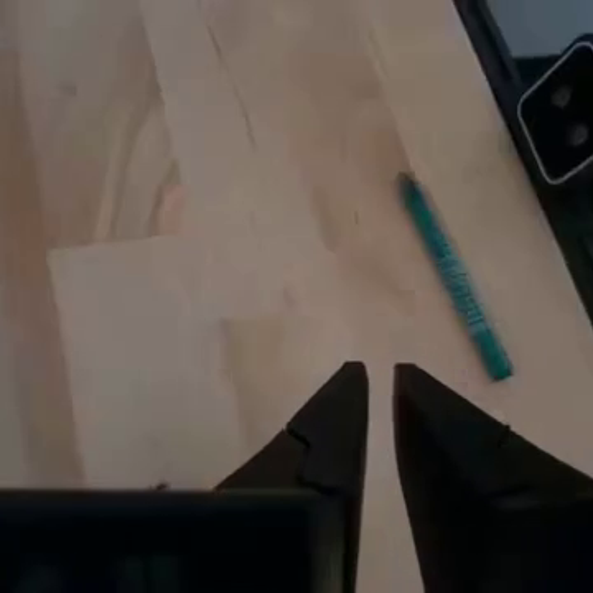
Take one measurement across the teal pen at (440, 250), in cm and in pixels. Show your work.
Actual span: about 9.4 cm
Opposite edges: (402, 173), (504, 378)
Span in pixels = sqrt((504 - 402)^2 + (378 - 173)^2) = 229 px
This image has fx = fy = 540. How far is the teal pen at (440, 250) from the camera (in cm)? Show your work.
Distance from the camera = focal length * actual span / span in pixels = 540 * 9.4 / 229 = 22.2 cm
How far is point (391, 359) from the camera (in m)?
0.197
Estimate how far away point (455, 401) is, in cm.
8.6
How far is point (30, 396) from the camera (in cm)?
15.9
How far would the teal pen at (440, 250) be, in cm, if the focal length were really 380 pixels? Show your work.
Distance from the camera = focal length * actual span / span in pixels = 380 * 9.4 / 229 = 15.6 cm
